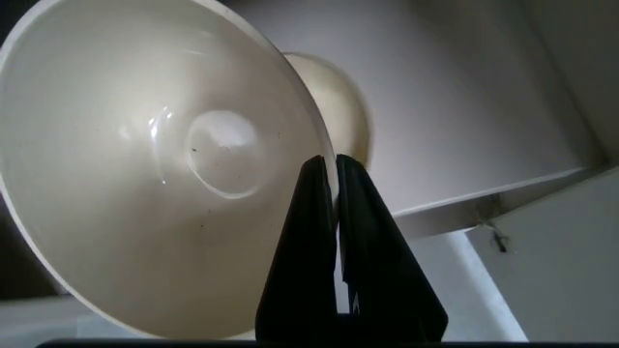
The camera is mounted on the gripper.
Can you tell if the bowl @ (165, 165) is closer to the camera than the spot at pixel (477, 58)? Answer yes or no.
Answer: yes
Give the depth of the spot at pixel (211, 285) relative to the camera.
Answer: 177 millimeters
Can you tell how far the spot at pixel (449, 281) is from the camera?
Answer: 550 millimeters
Looking from the camera, how much further away is the spot at pixel (335, 45) than the spot at pixel (254, 205)?
Answer: 78 millimeters
Less than 66 millimeters from the camera: is that where the spot at pixel (62, 243) is? Answer yes or no.
Answer: no
What is the direct line distance between the bowl @ (165, 165) and the spot at pixel (449, 281)?
Answer: 522 millimeters
Report the point-to-point distance between the spot at pixel (254, 205) and the spot at pixel (211, 285).
Answer: 51 millimeters
Camera distance of the spot at pixel (215, 43)?
Answer: 149 millimeters
